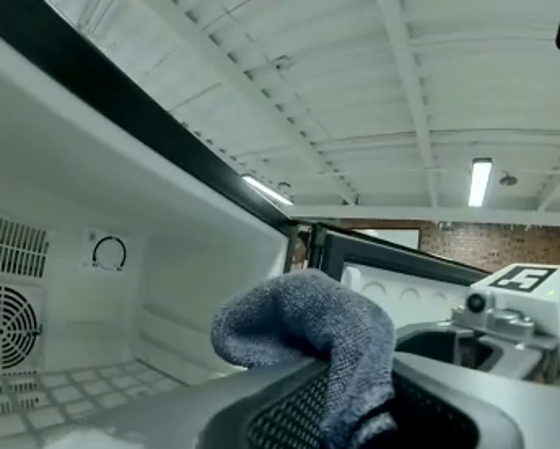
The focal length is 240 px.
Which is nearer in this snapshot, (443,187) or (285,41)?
(285,41)

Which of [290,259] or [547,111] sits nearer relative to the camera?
[290,259]

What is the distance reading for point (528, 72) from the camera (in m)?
1.066

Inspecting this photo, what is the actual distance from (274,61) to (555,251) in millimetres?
4357

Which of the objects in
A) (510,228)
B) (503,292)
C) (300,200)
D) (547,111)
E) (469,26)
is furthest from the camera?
(300,200)

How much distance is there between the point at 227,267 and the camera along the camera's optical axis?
28.7 cm

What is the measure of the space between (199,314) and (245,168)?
156.39 inches

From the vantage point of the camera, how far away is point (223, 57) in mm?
2056

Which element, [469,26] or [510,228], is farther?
[510,228]

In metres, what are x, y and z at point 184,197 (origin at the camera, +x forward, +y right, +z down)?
(0.150, -0.058, -0.016)

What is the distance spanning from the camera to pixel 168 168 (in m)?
0.130

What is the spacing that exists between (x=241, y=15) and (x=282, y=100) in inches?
38.64

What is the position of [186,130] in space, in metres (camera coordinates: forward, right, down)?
(0.135, -0.053, -0.051)

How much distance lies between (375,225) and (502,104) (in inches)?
102.22

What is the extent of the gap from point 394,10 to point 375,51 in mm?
485

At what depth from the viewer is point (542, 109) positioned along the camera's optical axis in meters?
1.245

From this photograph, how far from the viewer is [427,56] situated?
4.663ft

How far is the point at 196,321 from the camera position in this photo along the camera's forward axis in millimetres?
286

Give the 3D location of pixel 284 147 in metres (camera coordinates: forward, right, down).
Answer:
(3.387, 0.032, -1.074)

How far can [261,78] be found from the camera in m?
2.265

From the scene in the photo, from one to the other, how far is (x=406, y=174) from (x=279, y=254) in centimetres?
345.4

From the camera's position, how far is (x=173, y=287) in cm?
31.2

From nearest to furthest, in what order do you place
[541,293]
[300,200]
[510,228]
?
[541,293] < [510,228] < [300,200]
